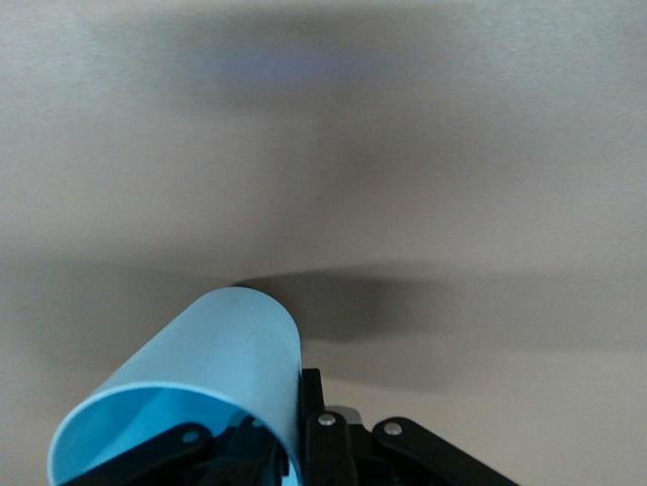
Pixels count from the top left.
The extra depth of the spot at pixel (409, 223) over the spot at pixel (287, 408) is 41 mm.
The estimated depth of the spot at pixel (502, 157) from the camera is 149 mm.
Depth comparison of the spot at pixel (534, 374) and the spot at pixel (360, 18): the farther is the spot at pixel (534, 374).
